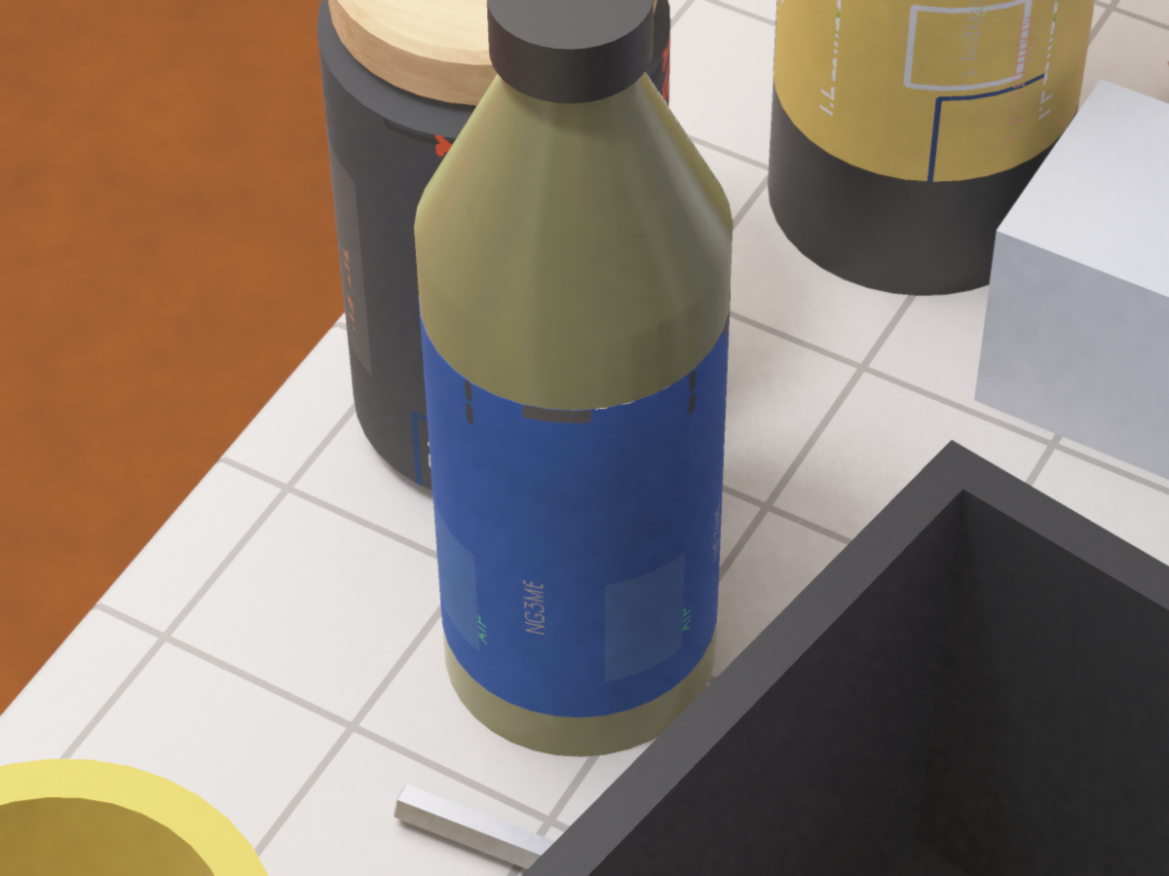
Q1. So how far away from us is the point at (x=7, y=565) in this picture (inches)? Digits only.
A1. 72.1

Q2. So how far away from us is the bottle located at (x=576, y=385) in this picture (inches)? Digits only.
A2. 22.8

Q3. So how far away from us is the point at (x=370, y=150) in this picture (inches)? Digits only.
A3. 25.2

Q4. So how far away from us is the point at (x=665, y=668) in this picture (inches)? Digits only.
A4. 25.9

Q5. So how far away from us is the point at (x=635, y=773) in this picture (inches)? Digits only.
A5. 20.6

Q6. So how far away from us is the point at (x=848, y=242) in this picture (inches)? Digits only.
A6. 29.8

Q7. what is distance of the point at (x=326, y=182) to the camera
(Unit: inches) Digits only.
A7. 80.5

